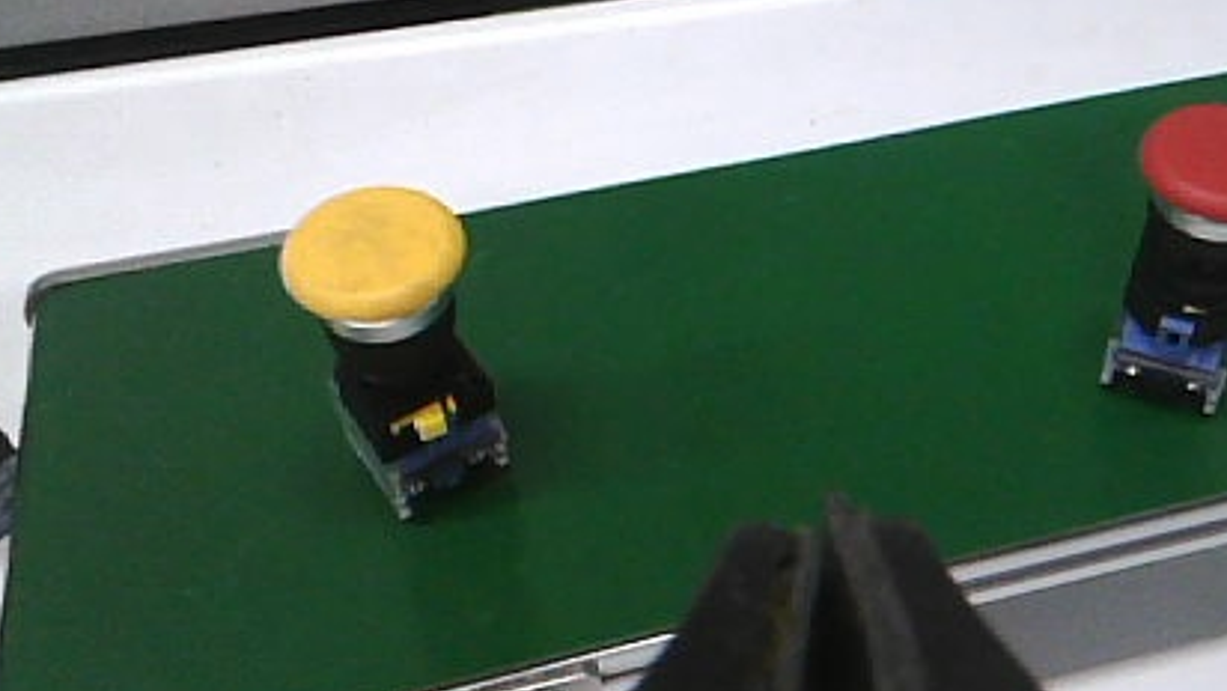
Input: Which should a helper touch first if told to work through the objects from right to left in this photo, the red button @ (1222, 162) or the yellow button @ (376, 251)? Format: JSON
Output: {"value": "the red button"}
Input: To spot the red button @ (1222, 162) near the end of an edge-to-edge sweep of the photo, should the sweep begin at the right or left edge? Format: JSON
Output: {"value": "left"}
Input: To bring the yellow button @ (376, 251) to the middle of the view, should the image content be dragged right or left? Format: JSON
Output: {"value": "right"}
